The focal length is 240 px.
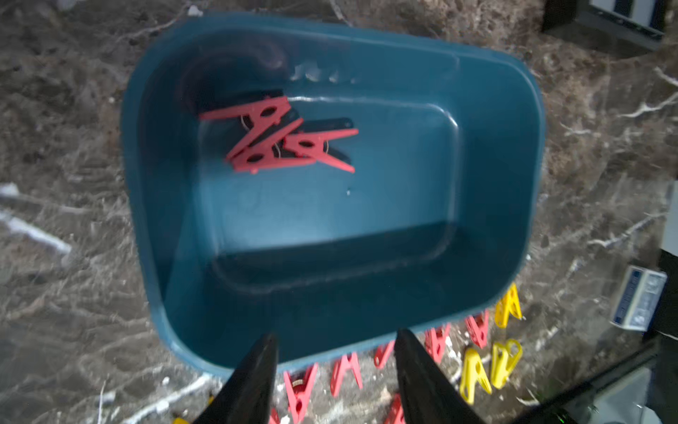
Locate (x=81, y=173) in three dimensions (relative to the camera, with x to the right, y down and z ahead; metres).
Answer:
(-0.150, -0.018, 0.141)

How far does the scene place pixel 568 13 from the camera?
21.5 cm

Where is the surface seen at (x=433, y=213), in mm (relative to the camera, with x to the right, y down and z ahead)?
(95, 7, 226)

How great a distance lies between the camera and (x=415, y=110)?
200mm

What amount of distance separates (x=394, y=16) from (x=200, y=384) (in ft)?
1.01

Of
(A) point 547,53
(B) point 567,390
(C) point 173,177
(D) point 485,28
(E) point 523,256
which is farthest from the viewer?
(B) point 567,390

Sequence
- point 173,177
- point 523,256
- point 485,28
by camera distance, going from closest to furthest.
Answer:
point 173,177
point 523,256
point 485,28

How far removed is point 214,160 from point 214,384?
16.5 centimetres

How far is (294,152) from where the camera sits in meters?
0.17

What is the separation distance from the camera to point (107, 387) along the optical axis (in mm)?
165

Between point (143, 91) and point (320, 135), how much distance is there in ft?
0.33

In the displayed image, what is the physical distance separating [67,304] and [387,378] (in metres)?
0.27

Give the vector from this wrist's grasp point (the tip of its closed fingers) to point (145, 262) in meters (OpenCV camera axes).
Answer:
(-0.080, -0.028, 0.006)

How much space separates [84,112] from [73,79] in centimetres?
1.7

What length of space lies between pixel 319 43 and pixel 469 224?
19.3 cm

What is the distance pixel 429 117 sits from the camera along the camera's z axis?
0.675 ft

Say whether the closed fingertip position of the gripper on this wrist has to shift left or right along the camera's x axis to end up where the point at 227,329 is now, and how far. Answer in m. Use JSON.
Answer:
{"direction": "left", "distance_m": 0.065}

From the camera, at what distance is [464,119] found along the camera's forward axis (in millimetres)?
205

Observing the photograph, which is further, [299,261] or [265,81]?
[299,261]

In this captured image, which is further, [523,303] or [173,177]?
[523,303]

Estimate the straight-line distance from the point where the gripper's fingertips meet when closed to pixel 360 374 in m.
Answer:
0.18

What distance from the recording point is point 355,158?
0.19m

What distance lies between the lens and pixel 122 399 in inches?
6.66

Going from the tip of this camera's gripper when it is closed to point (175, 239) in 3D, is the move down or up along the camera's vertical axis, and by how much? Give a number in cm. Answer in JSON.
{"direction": "up", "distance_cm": 3.4}

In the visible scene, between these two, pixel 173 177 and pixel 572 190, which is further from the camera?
pixel 572 190

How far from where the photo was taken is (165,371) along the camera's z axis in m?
0.18

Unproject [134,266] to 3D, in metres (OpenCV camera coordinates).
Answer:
(-0.132, 0.038, 0.158)
